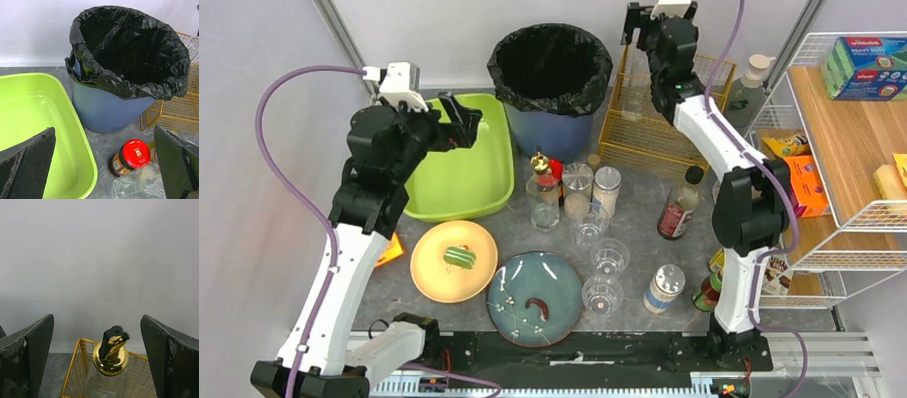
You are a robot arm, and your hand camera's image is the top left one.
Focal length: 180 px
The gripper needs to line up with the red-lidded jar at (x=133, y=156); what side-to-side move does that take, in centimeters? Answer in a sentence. The lateral offset of the red-lidded jar at (x=133, y=156) from the gripper fingertips is 6 cm right.
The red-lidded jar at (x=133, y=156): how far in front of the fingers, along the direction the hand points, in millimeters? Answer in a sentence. For the fingertips to be even with the red-lidded jar at (x=133, y=156), the arm must advance 90 mm.
